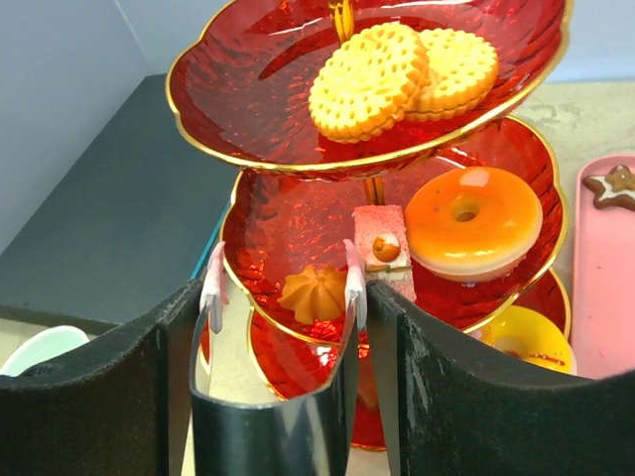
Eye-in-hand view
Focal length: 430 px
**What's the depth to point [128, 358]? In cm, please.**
7.8 centimeters, roughly.

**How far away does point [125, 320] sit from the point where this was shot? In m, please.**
0.376 meters, roughly.

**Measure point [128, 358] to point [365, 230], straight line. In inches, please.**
Approximately 6.0 inches.

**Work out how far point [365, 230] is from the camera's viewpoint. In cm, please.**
Approximately 21.5 centimeters.

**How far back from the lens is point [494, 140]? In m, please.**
0.264 meters from the camera.

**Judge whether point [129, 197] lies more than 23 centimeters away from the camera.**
Yep.

